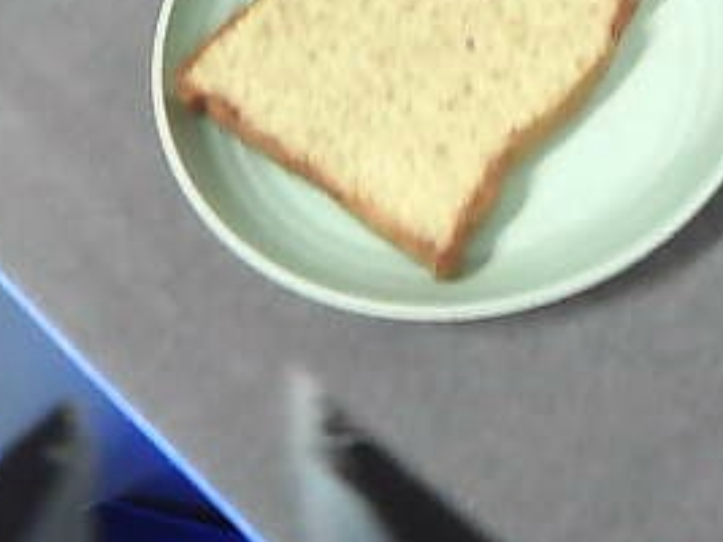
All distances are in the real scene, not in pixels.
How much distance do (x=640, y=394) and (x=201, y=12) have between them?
0.193 metres

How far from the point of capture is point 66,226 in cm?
42.9

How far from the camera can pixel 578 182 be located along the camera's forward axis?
0.397 meters

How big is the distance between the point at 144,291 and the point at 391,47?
0.386ft

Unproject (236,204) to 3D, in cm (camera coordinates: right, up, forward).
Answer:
(-4.1, 2.2, 40.3)

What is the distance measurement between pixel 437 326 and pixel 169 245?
3.83 inches

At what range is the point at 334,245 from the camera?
40.1 centimetres

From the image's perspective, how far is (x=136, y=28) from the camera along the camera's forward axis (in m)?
0.452

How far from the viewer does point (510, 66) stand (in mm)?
396

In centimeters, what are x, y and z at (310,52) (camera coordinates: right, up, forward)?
(-1.7, 7.4, 41.0)

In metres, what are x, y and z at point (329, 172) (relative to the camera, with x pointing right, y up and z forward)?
(-0.010, 0.032, 0.393)

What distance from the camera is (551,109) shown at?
1.277ft

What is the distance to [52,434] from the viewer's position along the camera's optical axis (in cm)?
11.7

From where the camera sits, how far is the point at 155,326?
0.411 m

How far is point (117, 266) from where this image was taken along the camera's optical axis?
16.57 inches
